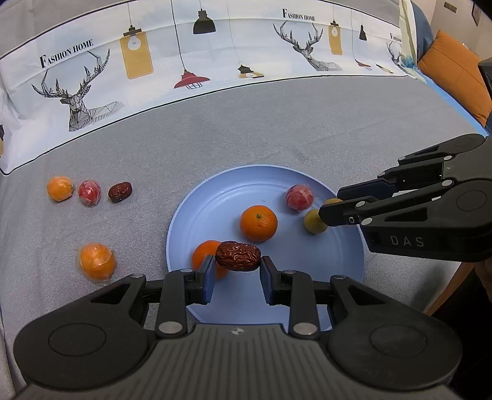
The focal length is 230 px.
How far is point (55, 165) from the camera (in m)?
0.290
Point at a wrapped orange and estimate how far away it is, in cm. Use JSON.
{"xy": [96, 261], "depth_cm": 18.3}
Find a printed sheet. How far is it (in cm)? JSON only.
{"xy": [215, 46], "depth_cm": 45.0}
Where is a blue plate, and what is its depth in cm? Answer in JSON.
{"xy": [196, 215], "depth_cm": 24.3}
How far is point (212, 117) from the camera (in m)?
0.364
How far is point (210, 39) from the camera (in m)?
0.437
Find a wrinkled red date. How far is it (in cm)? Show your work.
Pixel: (238, 255)
Edges: (235, 271), (240, 242)
Size in the image = √((240 - 235)² + (271 - 242)²) = 29 px
True size ≈ 2.0 cm
Depth = focal length · true size / size in the image = 230 · 2.0 / 29 = 15.9 cm
